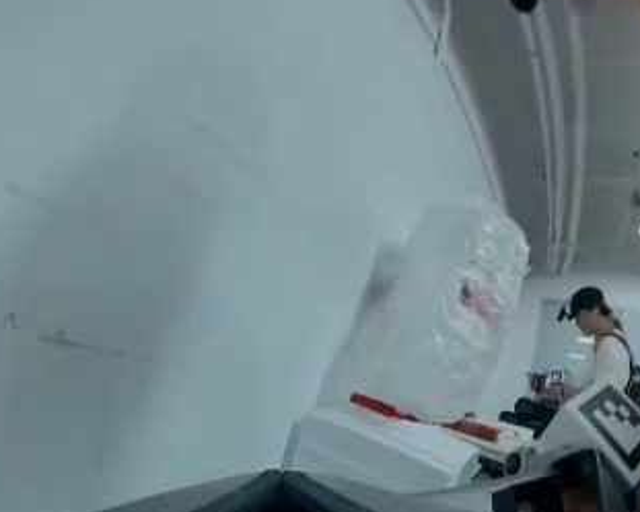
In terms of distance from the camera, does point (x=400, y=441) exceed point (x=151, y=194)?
Yes.
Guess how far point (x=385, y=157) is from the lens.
About 0.744 m.
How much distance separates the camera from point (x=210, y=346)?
About 0.389 m.
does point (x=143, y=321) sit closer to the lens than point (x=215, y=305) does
Yes.
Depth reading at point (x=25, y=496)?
About 0.182 m.
